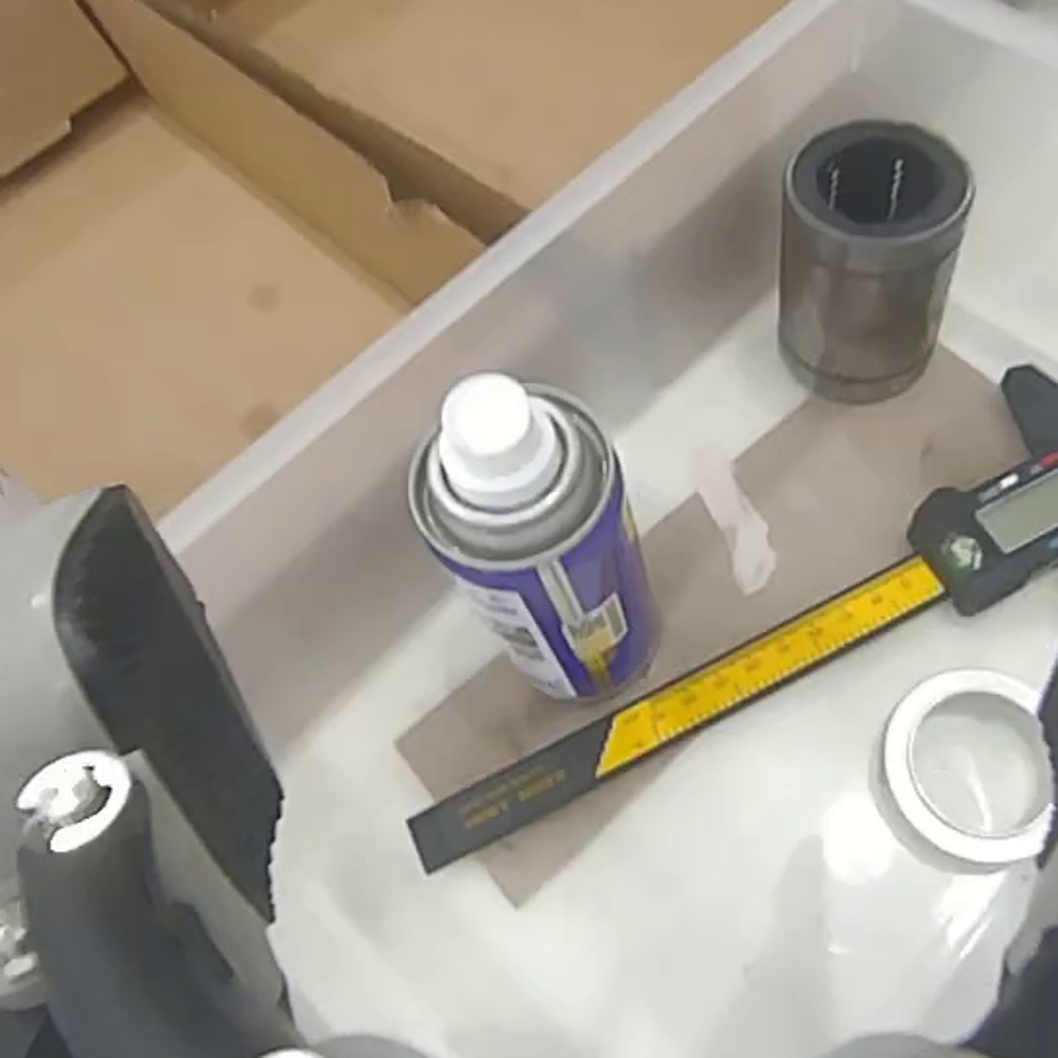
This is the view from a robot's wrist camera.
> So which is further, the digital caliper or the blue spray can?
The digital caliper.
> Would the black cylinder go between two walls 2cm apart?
No.
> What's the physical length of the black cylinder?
About 8.2cm.
